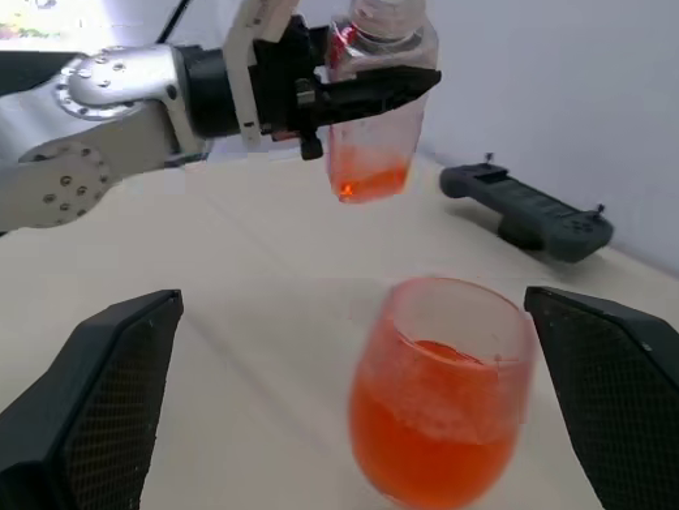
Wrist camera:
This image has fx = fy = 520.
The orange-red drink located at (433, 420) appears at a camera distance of 181 mm.
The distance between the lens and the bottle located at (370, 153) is 328 mm.
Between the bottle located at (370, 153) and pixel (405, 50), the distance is 72 mm.
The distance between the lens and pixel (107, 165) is 258 mm.
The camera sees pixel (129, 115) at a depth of 248 mm.
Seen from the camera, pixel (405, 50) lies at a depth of 274 mm.
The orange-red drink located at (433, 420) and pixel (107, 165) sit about 200 mm from each other.
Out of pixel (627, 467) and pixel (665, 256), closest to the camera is pixel (627, 467).
